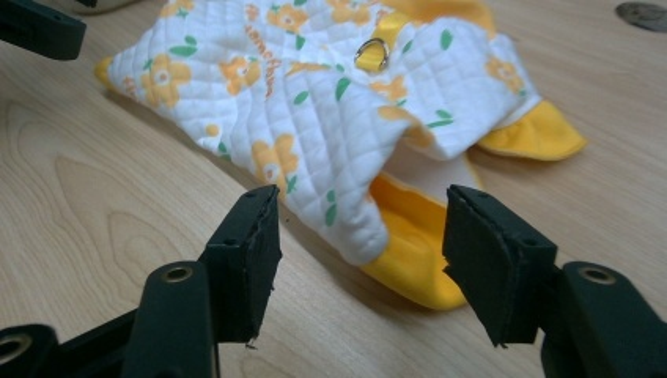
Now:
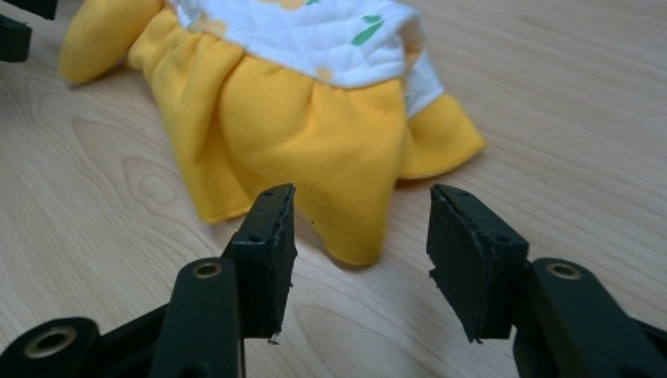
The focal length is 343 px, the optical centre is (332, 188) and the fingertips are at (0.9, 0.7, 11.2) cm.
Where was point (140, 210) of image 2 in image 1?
[123, 279]
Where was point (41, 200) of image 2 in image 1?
[8, 255]
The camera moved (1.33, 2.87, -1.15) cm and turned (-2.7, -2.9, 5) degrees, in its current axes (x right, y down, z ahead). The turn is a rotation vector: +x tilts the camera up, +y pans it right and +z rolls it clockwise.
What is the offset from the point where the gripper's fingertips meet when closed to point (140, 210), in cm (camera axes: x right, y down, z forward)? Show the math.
Same point in image 1: (123, 279)
Lens distortion: small
With the camera's turn undone = (123, 279) rotated by (2.7, 2.9, -5) degrees = (156, 276)
Parallax in y = 276 - 210 = 66 px
Pixels from centre = 276 - 188 = 88 px
Depth = (focal length × move down - pixels from centre × move ahead) / parallax = (343 × 2.87 - 88 × (-1.15)) / 66 = (984.41 - (-101.2)) / 66 = 1085.61 / 66 = 16.4 cm
Right of the camera = (x - centre x) × depth / focal length = (140 - 332) × 16.4 / 343 = -9.2 cm
Down from the camera = (y - centre y) × depth / focal length = (210 - 188) × 16.4 / 343 = 1.1 cm
From the fingertips = (right, down, depth) - fingertips = (-9.2, 1.1, 16.4) - (0.9, 0.7, 11.2) = (-10.1, 0.4, 5.2) cm
If I closed now, would that point be between the fingertips? no
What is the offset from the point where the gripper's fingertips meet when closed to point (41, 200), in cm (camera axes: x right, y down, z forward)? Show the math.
Same point in image 1: (8, 255)
Lens distortion: small
With the camera's turn undone = (8, 255) rotated by (2.7, 2.9, -5) degrees = (48, 261)
Parallax in y = 261 - 200 = 61 px
Pixels from centre = 261 - 188 = 73 px
Depth = (focal length × move down - pixels from centre × move ahead) / parallax = (343 × 2.87 - 73 × (-1.15)) / 61 = (984.41 - (-83.95)) / 61 = 1068.36 / 61 = 17.5 cm
Right of the camera ≈ -15.0 cm
Down from the camera ≈ 0.6 cm
From the fingertips = (right, down, depth) - fingertips = (-15.0, 0.6, 17.5) - (0.9, 0.7, 11.2) = (-15.9, -0.1, 6.3) cm
If I closed now, would that point be between the fingertips? no
